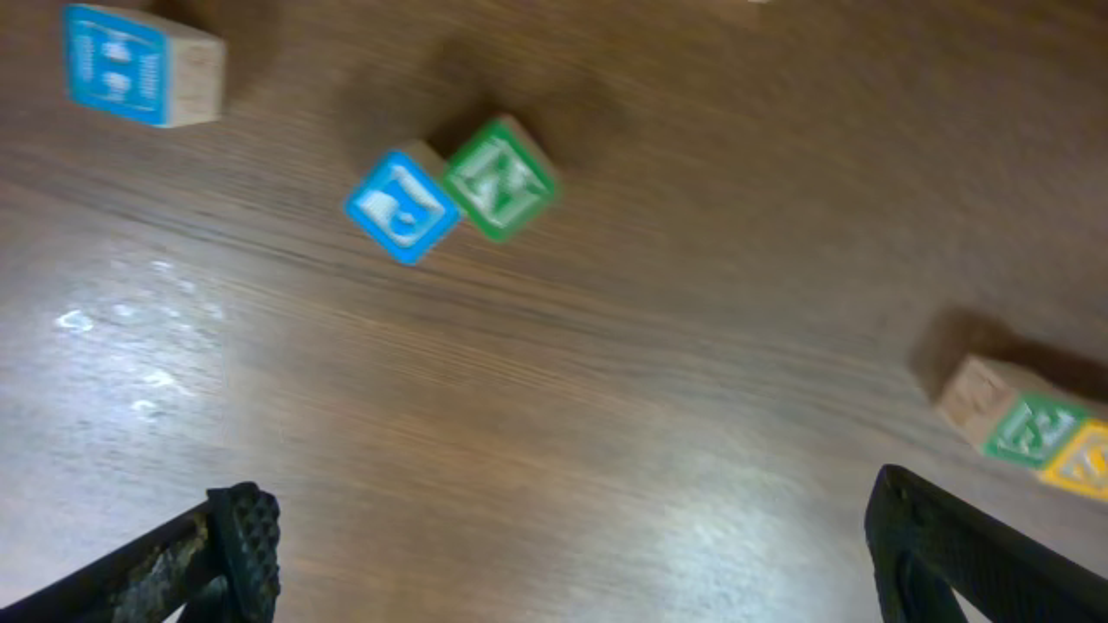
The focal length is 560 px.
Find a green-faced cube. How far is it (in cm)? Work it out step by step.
Pixel: (502, 179)
Opposite edges: (470, 142), (534, 217)
Apparent span = sqrt((534 - 470)**2 + (217 - 142)**2) = 99 px
True span ~ 3.2 cm
Depth = focal length * true span / apparent span = 560 * 3.2 / 99 = 18.1 cm
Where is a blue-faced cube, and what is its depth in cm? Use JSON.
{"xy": [144, 61], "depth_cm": 17.6}
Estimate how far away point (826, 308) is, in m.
0.23
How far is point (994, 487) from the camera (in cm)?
26.8
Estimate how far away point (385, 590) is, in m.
0.32
